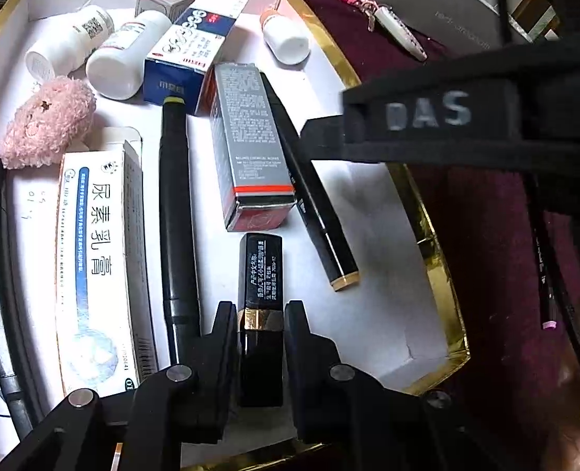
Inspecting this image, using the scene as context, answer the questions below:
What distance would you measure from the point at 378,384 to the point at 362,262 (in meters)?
0.102

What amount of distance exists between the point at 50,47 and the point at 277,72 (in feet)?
0.516

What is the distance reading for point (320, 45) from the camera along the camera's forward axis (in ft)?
0.661

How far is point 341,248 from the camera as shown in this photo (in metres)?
0.157

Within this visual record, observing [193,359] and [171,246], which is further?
[171,246]

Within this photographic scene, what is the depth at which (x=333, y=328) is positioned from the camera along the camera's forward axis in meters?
0.151

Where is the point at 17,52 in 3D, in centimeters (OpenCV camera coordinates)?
(-19.3, -13.5, 14.0)

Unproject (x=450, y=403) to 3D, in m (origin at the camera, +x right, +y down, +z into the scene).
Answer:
(0.042, 0.042, 0.066)

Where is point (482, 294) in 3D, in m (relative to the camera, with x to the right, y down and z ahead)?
(0.141, 0.043, 0.201)

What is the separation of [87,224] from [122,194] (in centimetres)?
2.0

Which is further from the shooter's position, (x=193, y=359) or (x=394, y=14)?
(x=394, y=14)

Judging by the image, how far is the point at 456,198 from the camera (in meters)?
0.229

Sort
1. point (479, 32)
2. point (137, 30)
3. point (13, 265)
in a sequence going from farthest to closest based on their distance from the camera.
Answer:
point (479, 32) > point (137, 30) > point (13, 265)

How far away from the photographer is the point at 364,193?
0.187 meters

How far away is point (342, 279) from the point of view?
15.3cm

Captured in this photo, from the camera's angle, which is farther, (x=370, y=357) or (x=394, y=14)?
(x=394, y=14)

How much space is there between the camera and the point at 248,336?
118 mm

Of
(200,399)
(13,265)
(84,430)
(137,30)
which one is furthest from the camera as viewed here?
(137,30)

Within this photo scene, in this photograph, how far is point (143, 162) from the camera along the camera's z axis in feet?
0.486

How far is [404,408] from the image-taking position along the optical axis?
2.78 inches

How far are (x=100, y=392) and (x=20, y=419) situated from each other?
0.043 meters

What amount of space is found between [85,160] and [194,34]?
9.8cm

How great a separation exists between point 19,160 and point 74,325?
3.30 inches
